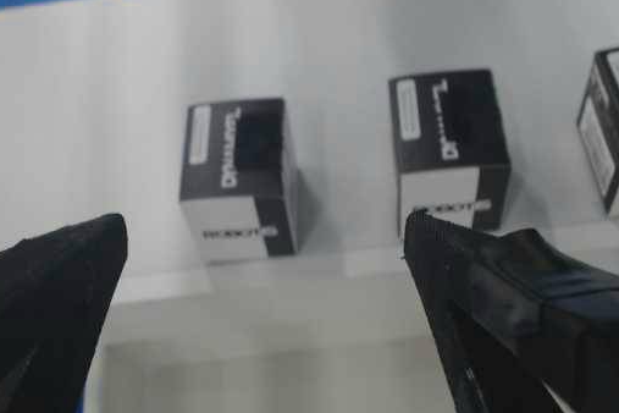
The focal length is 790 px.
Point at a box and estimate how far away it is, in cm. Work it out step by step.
Pixel: (238, 180)
Edge pixels: (231, 102), (244, 258)
Apparent size = sqrt((244 - 231)^2 + (258 - 102)^2) = 157 px
Physical size ≈ 7.5 cm
Depth = focal length * physical size / apparent size = 790 * 7.5 / 157 = 37.7 cm
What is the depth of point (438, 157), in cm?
34.4
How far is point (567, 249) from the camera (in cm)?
36.6
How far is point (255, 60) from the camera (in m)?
0.47
